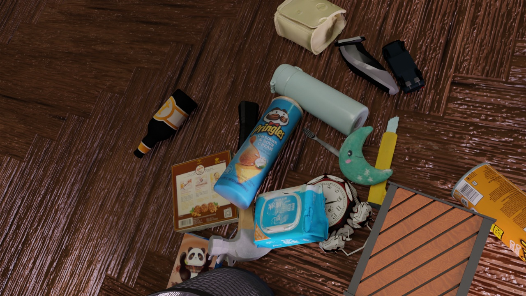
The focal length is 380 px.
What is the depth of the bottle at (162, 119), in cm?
86.9
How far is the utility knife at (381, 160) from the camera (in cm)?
68.2
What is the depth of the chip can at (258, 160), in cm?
70.4
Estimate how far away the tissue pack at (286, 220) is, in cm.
63.5
